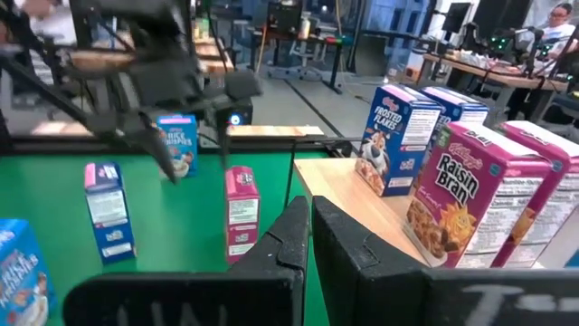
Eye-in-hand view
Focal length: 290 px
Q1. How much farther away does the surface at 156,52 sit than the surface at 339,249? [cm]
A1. Roughly 21.6 centimeters

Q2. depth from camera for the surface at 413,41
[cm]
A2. Roughly 464.6 centimeters

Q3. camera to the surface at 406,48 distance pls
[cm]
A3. Roughly 470.8 centimeters

